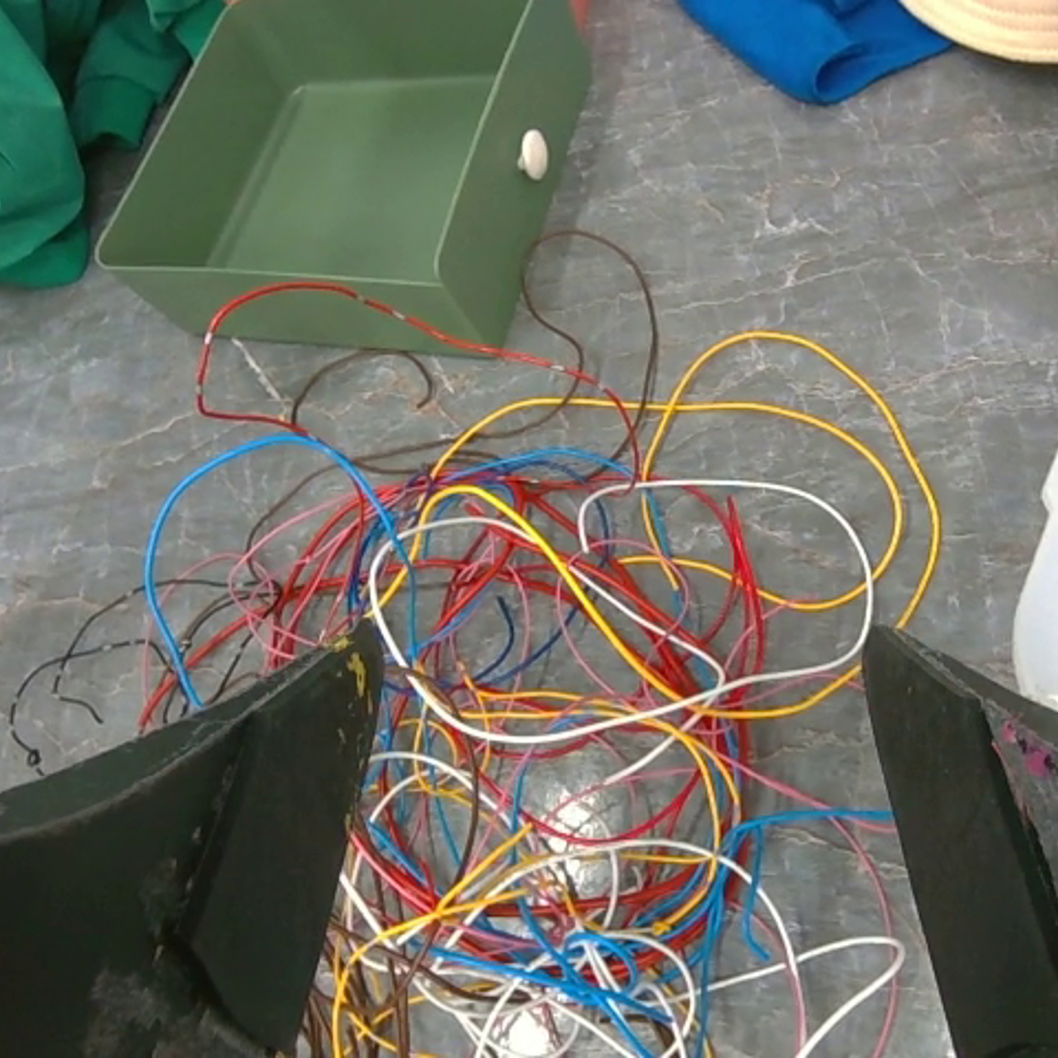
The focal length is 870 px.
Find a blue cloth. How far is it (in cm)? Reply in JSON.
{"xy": [821, 49], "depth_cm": 40.4}
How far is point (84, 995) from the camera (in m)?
0.069
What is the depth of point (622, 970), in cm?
28.7
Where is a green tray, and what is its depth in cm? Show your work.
Location: (340, 137)
Edge pixels: (145, 157), (559, 173)
Apparent size = √((559 − 145)² + (173 − 157)²) = 414 px
Real size ≈ 21.2 cm
Distance = focal length × real size / apparent size = 870 × 21.2 / 414 = 44.6 cm
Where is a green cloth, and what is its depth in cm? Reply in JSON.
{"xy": [36, 78], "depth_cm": 45.1}
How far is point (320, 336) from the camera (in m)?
0.421
